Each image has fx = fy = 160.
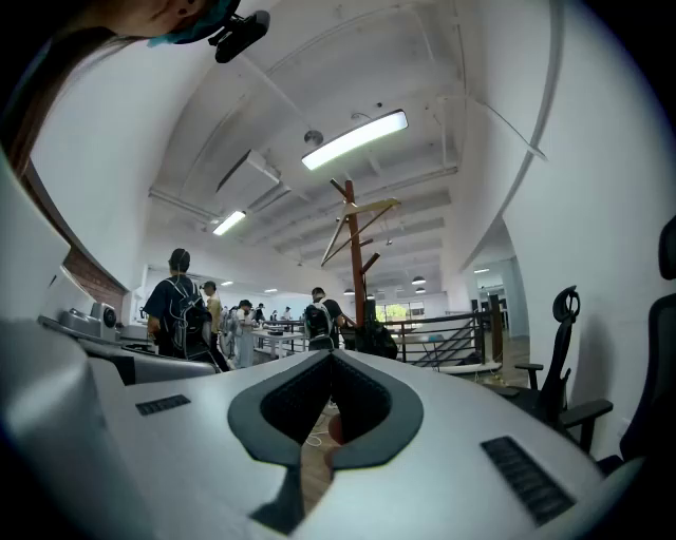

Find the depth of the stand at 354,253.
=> 0.52 m.
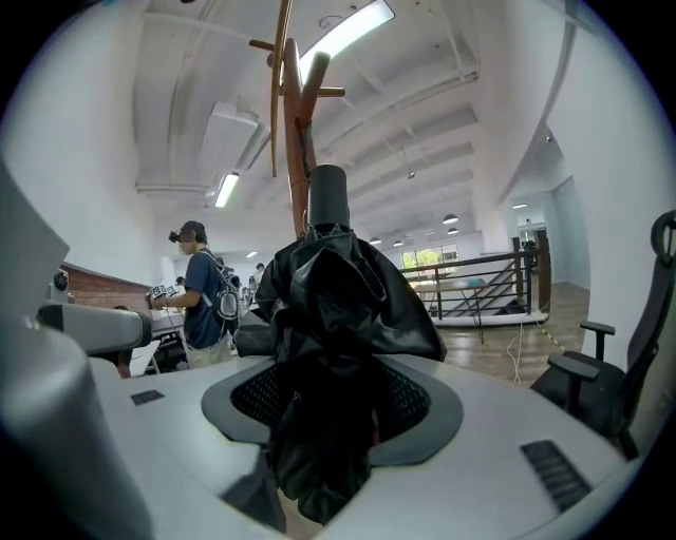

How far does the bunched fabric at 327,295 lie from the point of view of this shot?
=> 0.10 m.
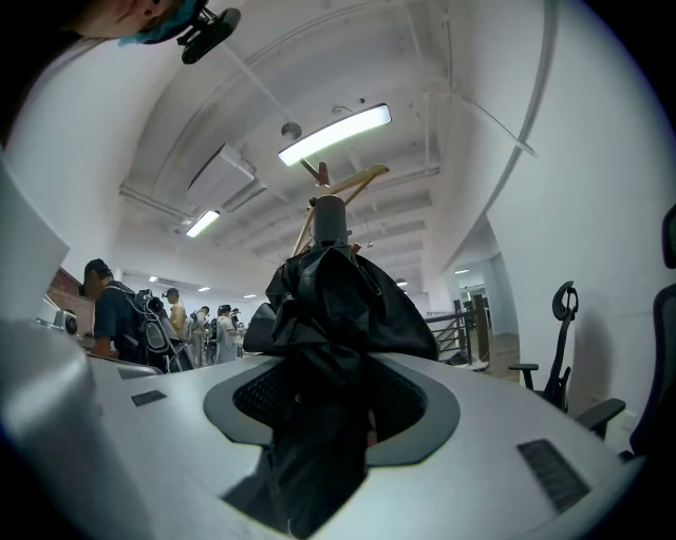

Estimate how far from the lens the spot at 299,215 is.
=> 3.12 m.
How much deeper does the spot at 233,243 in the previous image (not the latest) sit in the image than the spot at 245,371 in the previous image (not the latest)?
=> 3.60 m.
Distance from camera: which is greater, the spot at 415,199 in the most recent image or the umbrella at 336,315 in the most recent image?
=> The spot at 415,199 in the most recent image.
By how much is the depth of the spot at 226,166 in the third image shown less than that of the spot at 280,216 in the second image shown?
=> 2.94 m.
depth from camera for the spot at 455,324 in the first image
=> 2.67 m.
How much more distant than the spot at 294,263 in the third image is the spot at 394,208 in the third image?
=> 3.22 m.
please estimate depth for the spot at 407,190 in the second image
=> 3.90 m.
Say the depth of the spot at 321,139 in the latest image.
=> 1.28 m.
